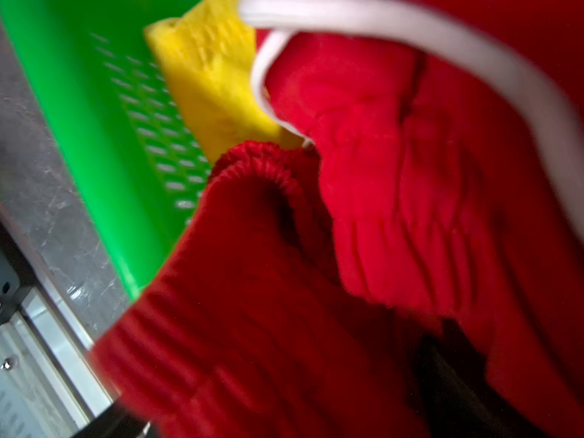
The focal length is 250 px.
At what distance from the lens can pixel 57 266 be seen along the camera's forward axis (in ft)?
0.707

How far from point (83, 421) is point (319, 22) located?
0.310m

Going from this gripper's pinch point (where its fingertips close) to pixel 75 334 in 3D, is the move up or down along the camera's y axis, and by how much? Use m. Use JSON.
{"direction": "down", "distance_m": 0.041}

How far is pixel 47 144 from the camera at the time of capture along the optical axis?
21.6cm

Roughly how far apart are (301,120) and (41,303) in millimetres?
278

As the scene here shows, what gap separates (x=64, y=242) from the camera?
0.213m

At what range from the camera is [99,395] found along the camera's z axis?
0.208 m

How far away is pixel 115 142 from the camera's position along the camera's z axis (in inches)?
4.12

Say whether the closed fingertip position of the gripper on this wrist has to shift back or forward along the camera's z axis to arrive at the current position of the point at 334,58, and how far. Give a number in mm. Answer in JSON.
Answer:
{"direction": "back", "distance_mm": 35}

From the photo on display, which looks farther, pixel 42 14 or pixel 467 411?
pixel 42 14

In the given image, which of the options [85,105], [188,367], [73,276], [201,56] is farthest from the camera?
[73,276]

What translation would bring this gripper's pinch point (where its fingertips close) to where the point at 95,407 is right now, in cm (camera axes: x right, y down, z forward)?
(-16.4, 9.6, 11.6)

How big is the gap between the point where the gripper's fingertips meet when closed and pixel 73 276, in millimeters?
216

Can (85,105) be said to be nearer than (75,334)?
Yes

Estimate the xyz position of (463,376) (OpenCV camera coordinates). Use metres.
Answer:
(0.049, 0.042, 0.069)

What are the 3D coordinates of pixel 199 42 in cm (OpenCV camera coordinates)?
(-4.7, -8.4, 12.5)

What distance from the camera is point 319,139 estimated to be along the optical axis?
0.066 metres

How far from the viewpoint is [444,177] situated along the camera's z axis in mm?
57

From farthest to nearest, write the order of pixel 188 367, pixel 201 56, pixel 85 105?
pixel 201 56, pixel 85 105, pixel 188 367

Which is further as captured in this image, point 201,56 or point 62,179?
point 62,179

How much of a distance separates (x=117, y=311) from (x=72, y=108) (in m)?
0.155

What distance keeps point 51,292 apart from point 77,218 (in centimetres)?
6.5

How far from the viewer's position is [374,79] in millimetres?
59

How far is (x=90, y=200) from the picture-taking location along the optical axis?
102mm

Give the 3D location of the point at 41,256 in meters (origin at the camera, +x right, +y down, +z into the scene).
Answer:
(-0.213, 0.030, 0.221)

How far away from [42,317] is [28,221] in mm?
79

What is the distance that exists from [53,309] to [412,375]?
276mm
